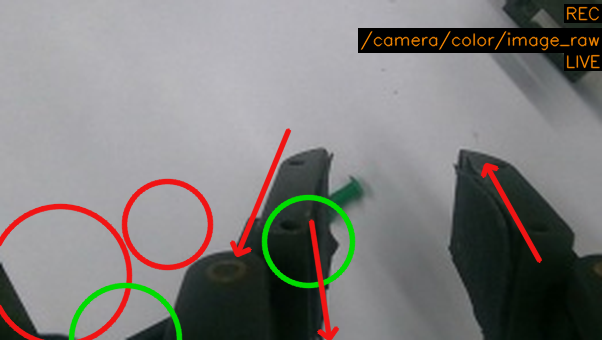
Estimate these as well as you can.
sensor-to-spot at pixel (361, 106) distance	14.2 centimetres
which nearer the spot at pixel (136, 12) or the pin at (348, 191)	the pin at (348, 191)
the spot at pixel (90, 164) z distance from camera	16.3 centimetres
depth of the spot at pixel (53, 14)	17.6 centimetres
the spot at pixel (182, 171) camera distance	15.4 centimetres
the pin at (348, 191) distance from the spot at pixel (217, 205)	3.9 centimetres
